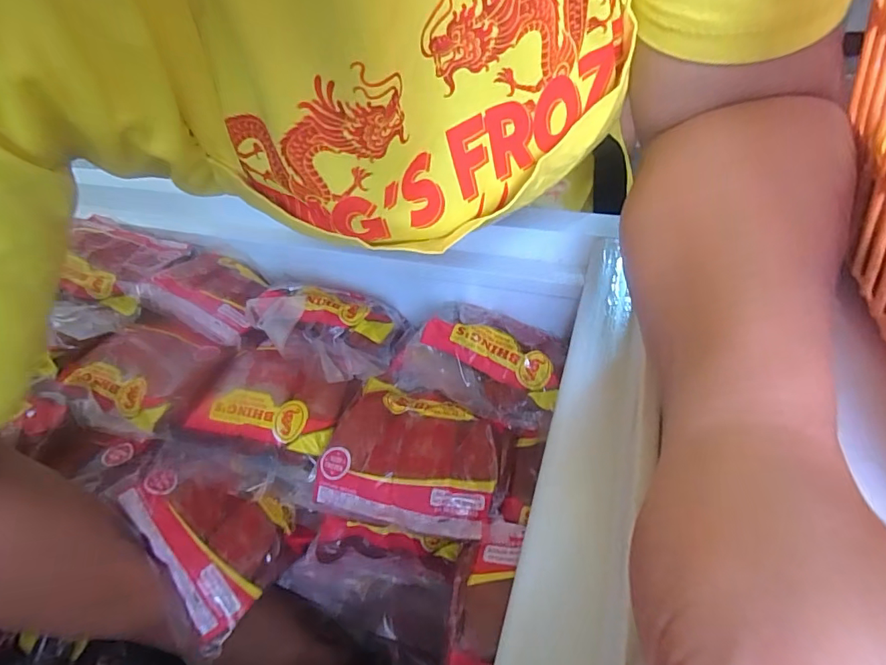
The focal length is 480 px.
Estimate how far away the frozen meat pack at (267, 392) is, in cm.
38.2
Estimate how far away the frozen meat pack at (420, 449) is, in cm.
33.2
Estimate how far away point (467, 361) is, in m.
0.335
